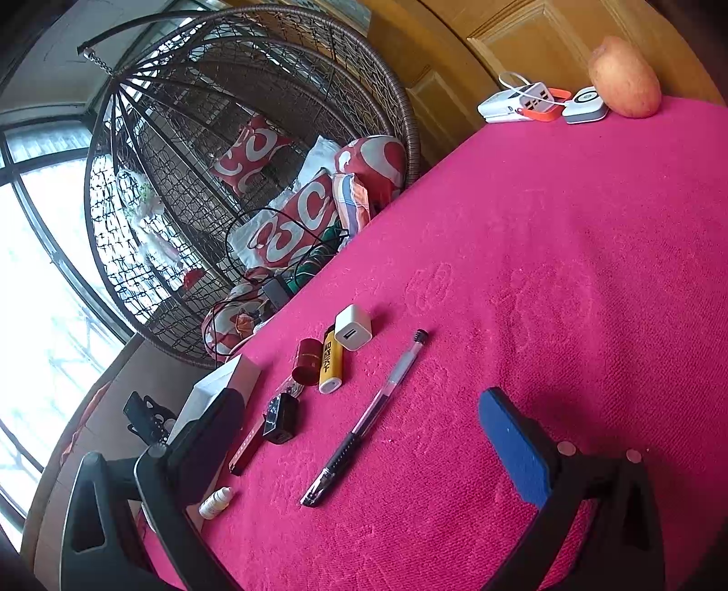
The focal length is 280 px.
Distance of the small white dropper bottle at (215, 502) from the lens? Measure in cm. A rough figure will do. Digits only. Answer: 21
From where the camera is, is the black grip at (346, 450) the more distant one compared to pixel (274, 142)? Answer: No
The dark red cylinder at (306, 362) is less than 20 cm from camera, true? Answer: No
distance from camera to the red tablecloth at (523, 272)? Measure in cm. A rough figure will do. Digits only. Answer: 16
How far off is the white charger cube at (353, 333) from whoever took this picture? Measure in cm. A rough figure will do. Digits only. Answer: 24
Is the wicker hanging chair at (412, 129) or is the white power bank at (517, 102) the farther one from the camera? Answer: wicker hanging chair
Relative to the yellow lighter at (330, 366), how far back does pixel (250, 338) sit? Measure in cm. A rough figure will do. Digits only. Answer: 36
Work out how far the small white dropper bottle at (215, 502) is from the yellow lighter at (330, 366). Measure in cm. A rough figure will do. Digits only. Answer: 20
